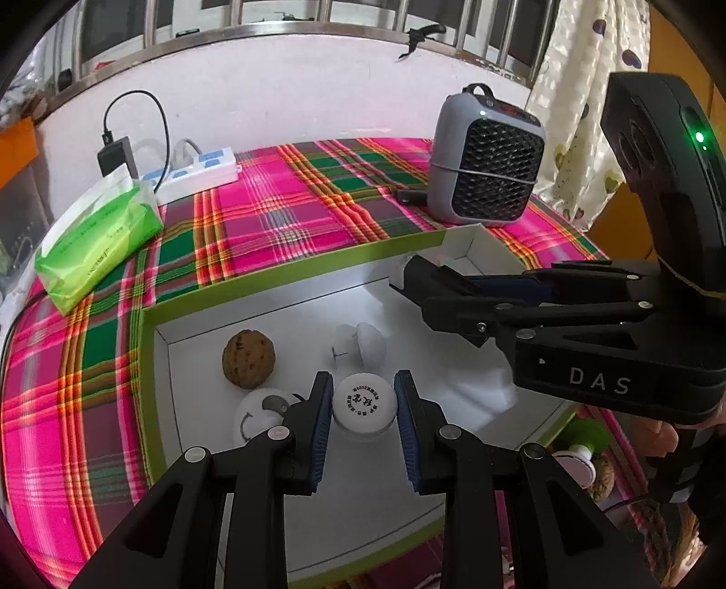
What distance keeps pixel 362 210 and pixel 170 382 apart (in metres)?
0.220

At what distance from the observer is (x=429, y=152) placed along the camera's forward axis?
0.419 meters

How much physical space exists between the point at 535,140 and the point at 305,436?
0.930 feet

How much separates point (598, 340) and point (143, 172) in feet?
1.805

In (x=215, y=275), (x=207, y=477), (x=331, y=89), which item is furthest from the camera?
(x=331, y=89)

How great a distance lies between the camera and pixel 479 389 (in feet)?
0.494

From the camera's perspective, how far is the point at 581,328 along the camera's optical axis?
2.68 inches

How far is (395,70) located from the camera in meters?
0.362

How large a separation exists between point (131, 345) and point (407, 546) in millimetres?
192

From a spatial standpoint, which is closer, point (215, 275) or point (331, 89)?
point (215, 275)

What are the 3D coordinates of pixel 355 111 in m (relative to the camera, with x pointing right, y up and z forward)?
(-0.014, 0.348, 0.404)

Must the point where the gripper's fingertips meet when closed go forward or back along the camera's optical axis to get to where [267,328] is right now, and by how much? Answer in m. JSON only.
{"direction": "forward", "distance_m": 0.030}

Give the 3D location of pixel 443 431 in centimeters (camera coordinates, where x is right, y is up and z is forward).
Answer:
(2.5, -3.7, 7.7)

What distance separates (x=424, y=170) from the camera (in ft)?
1.161

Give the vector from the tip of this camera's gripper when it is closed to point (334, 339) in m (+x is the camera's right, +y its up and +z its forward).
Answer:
(-0.016, 0.017, 0.030)

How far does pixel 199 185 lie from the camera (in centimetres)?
26.2

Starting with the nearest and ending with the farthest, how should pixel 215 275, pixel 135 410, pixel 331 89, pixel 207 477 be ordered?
pixel 207 477
pixel 135 410
pixel 215 275
pixel 331 89

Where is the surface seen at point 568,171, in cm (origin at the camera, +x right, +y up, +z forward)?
(56.6, 37.7, 54.4)

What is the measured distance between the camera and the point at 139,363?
3.87 inches

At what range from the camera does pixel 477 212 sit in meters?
0.240

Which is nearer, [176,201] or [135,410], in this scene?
[135,410]

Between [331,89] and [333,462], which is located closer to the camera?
[333,462]

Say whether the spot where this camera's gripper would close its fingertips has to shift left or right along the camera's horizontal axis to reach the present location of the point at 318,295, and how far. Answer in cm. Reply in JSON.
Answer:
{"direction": "left", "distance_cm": 2.8}

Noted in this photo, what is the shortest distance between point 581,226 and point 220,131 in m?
0.930

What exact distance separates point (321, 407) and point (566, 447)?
14.1cm

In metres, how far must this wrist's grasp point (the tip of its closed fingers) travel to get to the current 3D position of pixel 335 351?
0.028

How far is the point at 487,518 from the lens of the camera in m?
0.043
